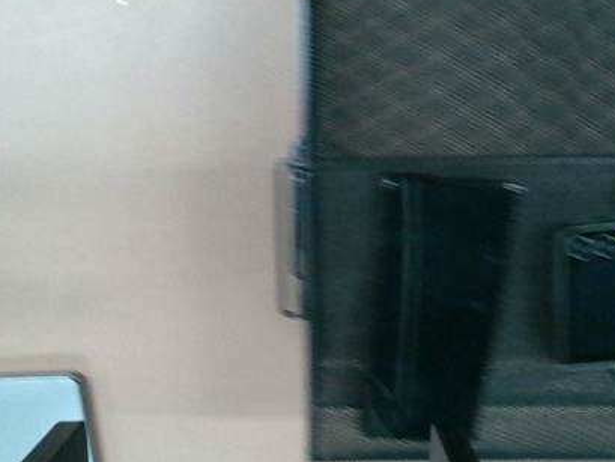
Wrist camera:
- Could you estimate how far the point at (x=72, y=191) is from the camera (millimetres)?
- 454mm
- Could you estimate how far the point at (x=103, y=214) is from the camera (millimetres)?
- 458mm
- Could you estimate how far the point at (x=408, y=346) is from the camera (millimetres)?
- 330mm
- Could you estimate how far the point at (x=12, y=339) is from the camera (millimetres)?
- 488mm
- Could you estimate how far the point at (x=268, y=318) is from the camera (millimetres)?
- 476mm
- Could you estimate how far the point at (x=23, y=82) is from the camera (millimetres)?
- 433mm
